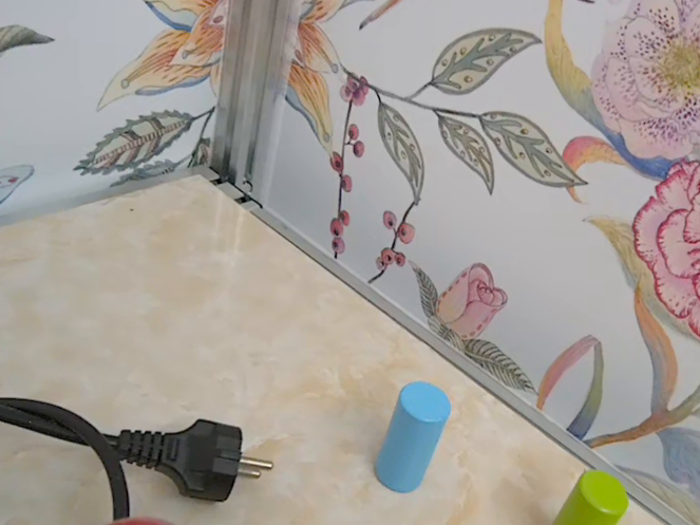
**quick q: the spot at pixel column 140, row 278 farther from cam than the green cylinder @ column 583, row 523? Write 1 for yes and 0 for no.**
1

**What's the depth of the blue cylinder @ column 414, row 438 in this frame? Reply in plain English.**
Seen from the camera, the blue cylinder @ column 414, row 438 lies at a depth of 38.2 centimeters.

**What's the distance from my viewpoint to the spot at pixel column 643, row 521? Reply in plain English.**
The spot at pixel column 643, row 521 sits 42.4 centimeters from the camera.

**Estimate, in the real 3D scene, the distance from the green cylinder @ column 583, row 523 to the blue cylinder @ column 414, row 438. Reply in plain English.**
Measured point to point, the green cylinder @ column 583, row 523 and the blue cylinder @ column 414, row 438 are 10.3 centimeters apart.

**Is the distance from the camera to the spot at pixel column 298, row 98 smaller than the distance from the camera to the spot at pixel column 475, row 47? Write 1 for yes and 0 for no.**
0

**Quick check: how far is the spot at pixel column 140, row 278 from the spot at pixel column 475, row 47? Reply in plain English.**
The spot at pixel column 475, row 47 lies at a distance from the spot at pixel column 140, row 278 of about 27.4 centimeters.

